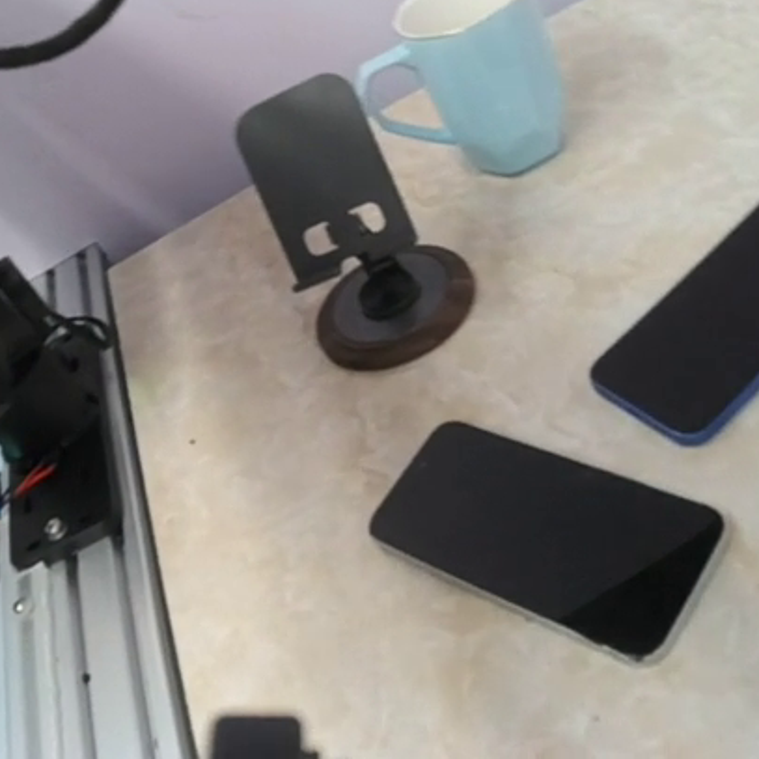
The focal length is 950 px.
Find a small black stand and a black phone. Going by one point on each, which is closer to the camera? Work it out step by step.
Small black stand: at (308, 144), depth ~ 47.8 cm
Black phone: at (603, 554), depth ~ 35.4 cm
Comparison: 35.4 < 47.8
Closer to the camera: black phone
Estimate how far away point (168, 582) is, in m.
0.466
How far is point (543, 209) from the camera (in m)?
0.534
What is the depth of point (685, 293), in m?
0.427
